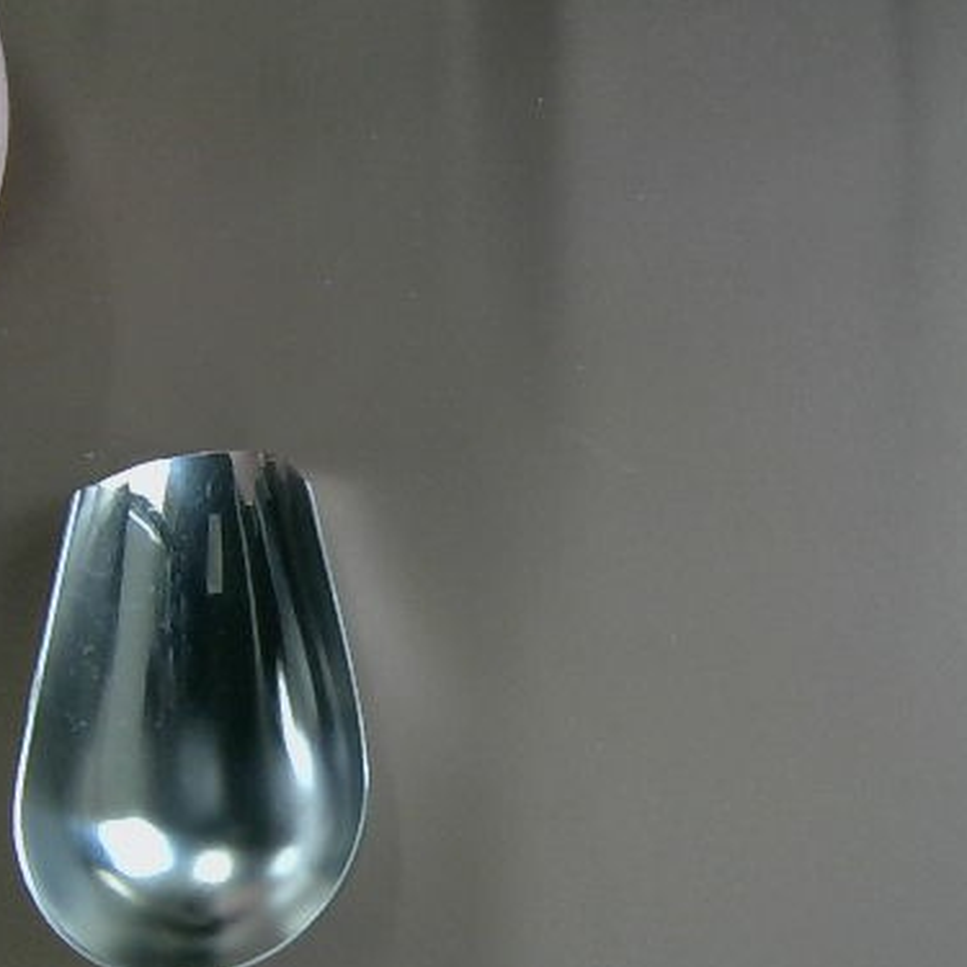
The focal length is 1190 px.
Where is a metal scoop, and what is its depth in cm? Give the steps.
Position in the image: (194, 777)
Edge pixels: (15, 788), (356, 844)
Apparent size = sqrt((356 - 15)^2 + (844 - 788)^2) = 346 px
Physical size: about 9.5 cm
Distance = focal length * physical size / apparent size = 1190 * 9.5 / 346 = 32.7 cm
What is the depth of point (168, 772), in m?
0.332
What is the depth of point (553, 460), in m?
0.355
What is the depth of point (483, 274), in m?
0.355
